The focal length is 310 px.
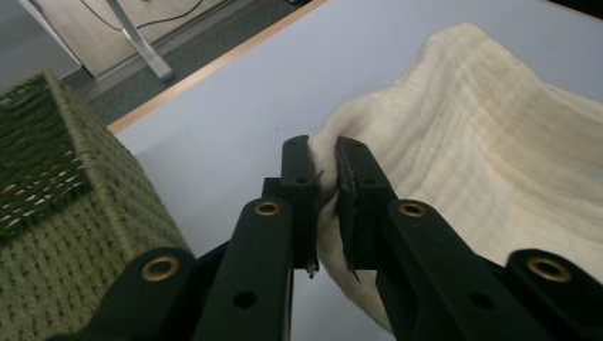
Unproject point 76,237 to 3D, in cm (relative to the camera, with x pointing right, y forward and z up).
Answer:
(-20.8, 28.2, -6.2)

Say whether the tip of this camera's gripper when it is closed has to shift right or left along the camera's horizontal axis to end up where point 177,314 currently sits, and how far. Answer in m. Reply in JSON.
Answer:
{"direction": "left", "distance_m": 0.032}

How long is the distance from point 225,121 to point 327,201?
0.846 feet

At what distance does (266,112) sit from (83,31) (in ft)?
6.00

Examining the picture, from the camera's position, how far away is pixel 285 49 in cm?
39.0

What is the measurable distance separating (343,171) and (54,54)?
5.313 feet

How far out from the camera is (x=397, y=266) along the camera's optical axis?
73mm

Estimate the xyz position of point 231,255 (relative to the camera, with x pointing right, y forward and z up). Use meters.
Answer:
(-0.014, 0.061, -0.017)

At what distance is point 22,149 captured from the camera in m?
0.26

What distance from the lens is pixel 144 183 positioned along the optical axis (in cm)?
27.4

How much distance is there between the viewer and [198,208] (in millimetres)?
288

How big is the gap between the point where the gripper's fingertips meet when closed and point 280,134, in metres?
0.22

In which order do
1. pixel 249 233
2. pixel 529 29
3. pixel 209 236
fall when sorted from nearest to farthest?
pixel 249 233, pixel 209 236, pixel 529 29

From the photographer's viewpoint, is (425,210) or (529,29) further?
(529,29)

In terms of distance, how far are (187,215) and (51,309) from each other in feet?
0.42

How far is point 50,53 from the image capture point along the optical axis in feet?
4.08

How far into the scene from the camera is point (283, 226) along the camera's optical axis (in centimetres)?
7.1

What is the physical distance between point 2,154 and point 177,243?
16.4 cm

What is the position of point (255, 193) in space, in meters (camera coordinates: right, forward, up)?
(-0.043, 0.289, -0.022)

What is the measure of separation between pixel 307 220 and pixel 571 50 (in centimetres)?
40.2

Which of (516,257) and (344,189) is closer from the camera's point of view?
(516,257)

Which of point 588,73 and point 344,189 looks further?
point 588,73

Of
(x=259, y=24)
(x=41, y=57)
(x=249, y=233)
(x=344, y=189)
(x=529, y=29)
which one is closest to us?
(x=249, y=233)

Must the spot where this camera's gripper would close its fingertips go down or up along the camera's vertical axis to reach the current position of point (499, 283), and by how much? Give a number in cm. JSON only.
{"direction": "down", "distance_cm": 1.8}

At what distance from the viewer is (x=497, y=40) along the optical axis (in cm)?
34.9

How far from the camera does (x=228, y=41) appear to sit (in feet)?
4.82

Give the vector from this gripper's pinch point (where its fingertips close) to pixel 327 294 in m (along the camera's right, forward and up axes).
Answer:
(0.010, 0.124, -0.093)
